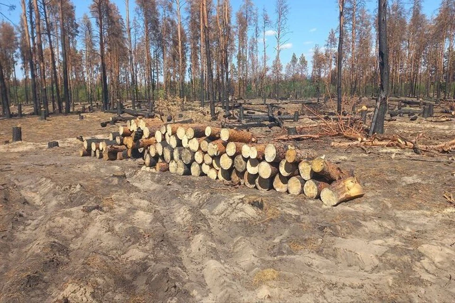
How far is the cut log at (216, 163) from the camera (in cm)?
786.7
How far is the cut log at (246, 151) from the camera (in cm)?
682.4
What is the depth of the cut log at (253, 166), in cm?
681.2
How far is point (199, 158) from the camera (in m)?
8.15
